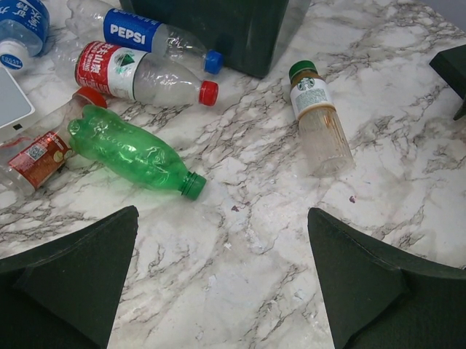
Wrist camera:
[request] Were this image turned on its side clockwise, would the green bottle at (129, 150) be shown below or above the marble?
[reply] Above.
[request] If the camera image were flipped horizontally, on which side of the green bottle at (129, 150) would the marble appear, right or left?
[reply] Left.
